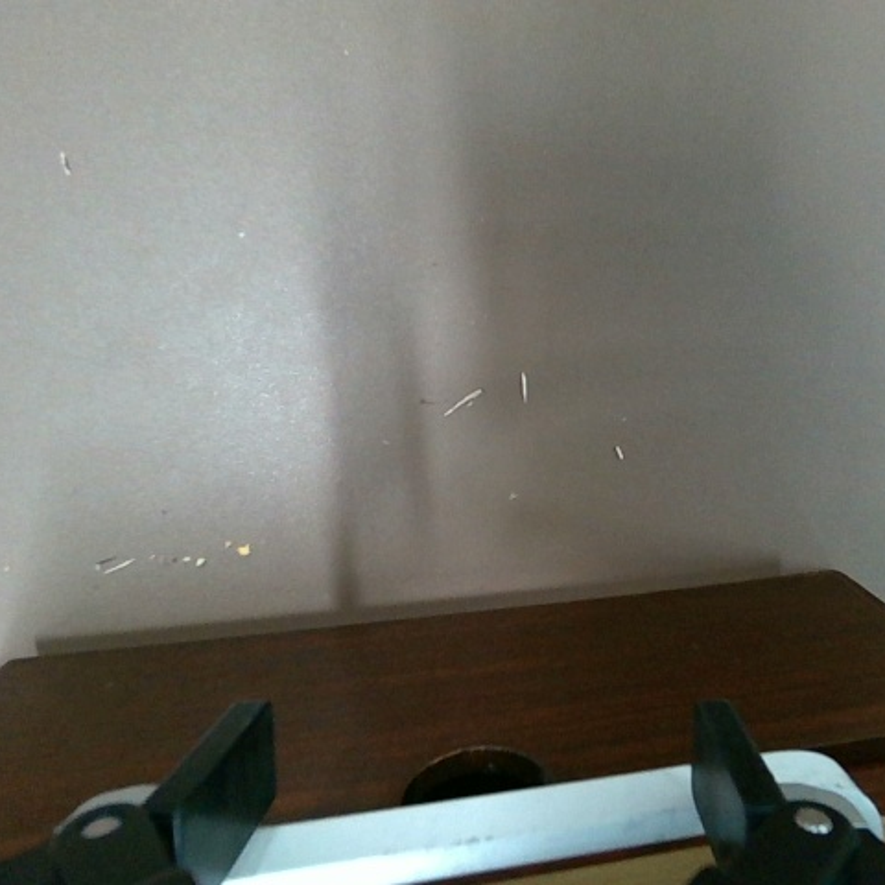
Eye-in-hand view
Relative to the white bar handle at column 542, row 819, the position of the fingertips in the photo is higher.
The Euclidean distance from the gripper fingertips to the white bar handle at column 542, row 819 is 32 mm.
